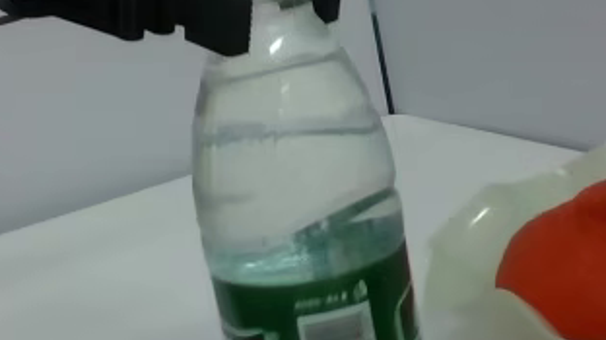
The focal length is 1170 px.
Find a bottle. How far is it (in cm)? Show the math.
Location: (309, 304)
Endpoints: (205, 257), (402, 221)
Span in the image = √((402 - 205)² + (257 - 221)²) = 200 px
Real span ≈ 6.0 cm
Distance from the camera = focal length × real span / span in the image = 1170 × 6.0 / 200 = 35.1 cm
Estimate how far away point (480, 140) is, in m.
0.851
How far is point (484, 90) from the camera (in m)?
0.860
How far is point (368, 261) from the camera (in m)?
0.342
